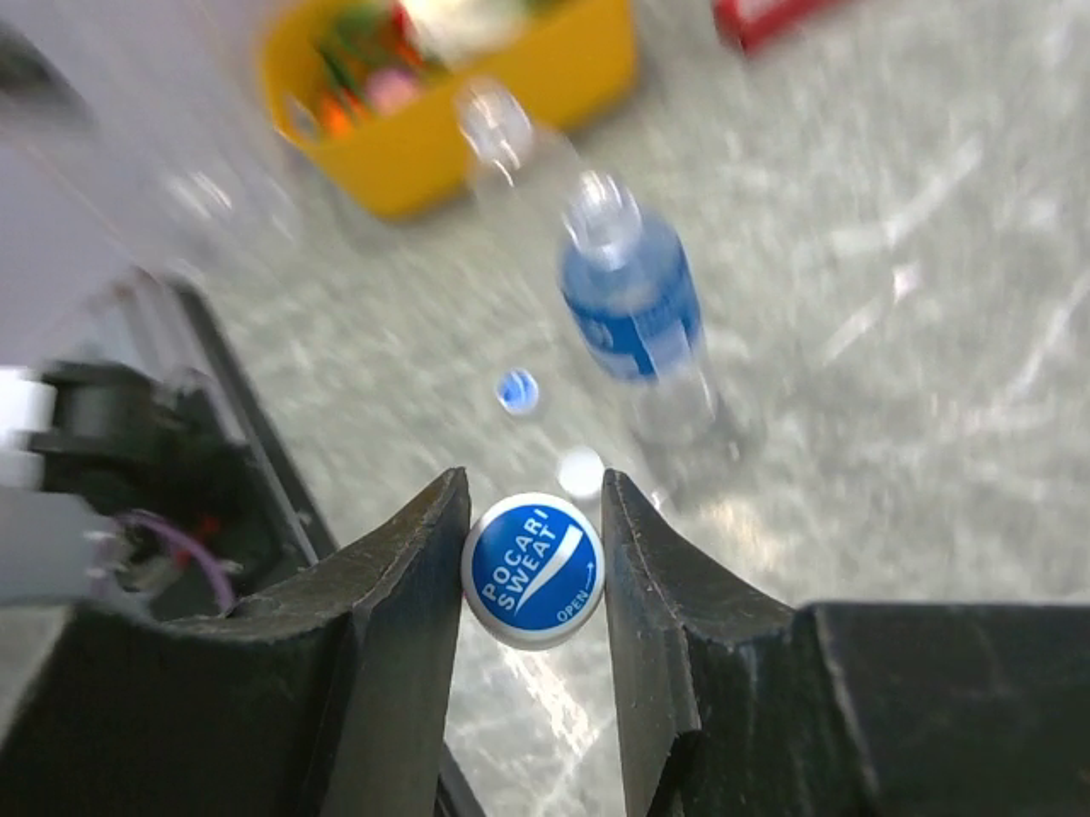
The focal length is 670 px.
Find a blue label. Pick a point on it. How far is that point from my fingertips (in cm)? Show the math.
Where the fingertips would meet: pixel (533, 488), depth: about 14.9 cm
Blue label: pixel (637, 348), depth: about 33.0 cm
Ahead = object depth - fingertip depth = 33.0 - 14.9 = 18.1 cm
Right of the fingertips: about 4.5 cm
Down from the fingertips: about -4.6 cm
Straight-line distance = sqrt(ahead^2 + right^2 + down^2) = sqrt(18.1^2 + 4.5^2 + (-4.6)^2) = 19.2 cm
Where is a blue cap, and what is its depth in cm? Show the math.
Position in the image: (532, 557)
Edge pixels: (481, 517), (585, 621)
Span in the image = sqrt((585 - 481)^2 + (621 - 517)^2) = 147 px
Actual span: about 2.8 cm
Distance = focal length * actual span / span in the image = 670 * 2.8 / 147 = 12.8 cm
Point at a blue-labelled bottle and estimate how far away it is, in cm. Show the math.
Position in the image: (625, 281)
Edge pixels: (579, 327), (694, 289)
Span in the image = sqrt((694 - 579)^2 + (327 - 289)^2) = 121 px
Actual span: about 5.8 cm
Distance = focal length * actual span / span in the image = 670 * 5.8 / 121 = 32.1 cm
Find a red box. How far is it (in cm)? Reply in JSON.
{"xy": [751, 33], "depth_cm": 54.3}
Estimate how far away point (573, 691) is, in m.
0.398
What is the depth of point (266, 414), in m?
0.563
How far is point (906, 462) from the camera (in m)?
0.393
